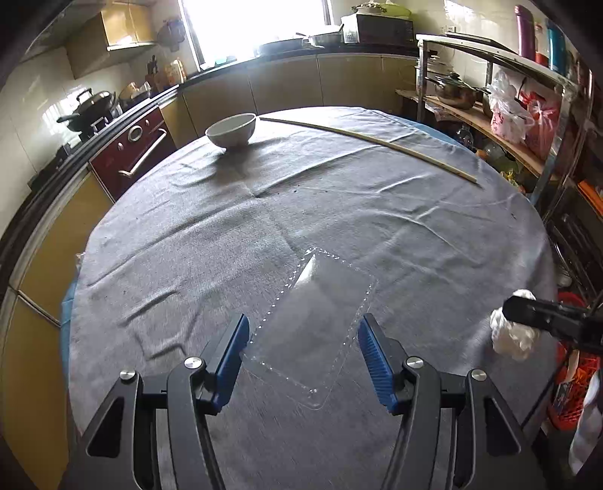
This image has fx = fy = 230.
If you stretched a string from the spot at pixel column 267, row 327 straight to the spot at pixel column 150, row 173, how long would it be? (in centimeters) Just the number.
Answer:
61.2
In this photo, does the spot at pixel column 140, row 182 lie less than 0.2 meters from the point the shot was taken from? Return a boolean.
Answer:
false
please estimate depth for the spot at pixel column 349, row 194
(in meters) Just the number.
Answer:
0.304
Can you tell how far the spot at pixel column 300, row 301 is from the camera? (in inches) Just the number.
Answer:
4.4
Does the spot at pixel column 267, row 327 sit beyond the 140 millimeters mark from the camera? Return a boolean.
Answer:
false
